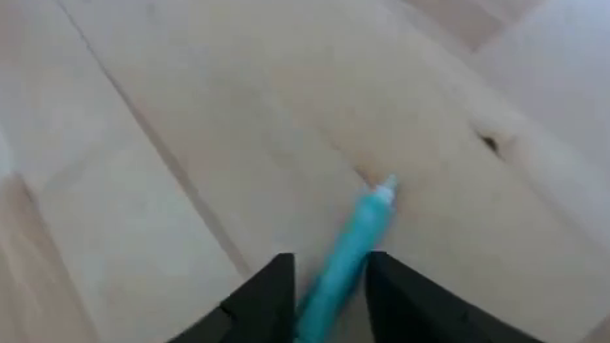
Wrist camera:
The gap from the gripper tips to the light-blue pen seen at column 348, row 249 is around 2.6 cm.
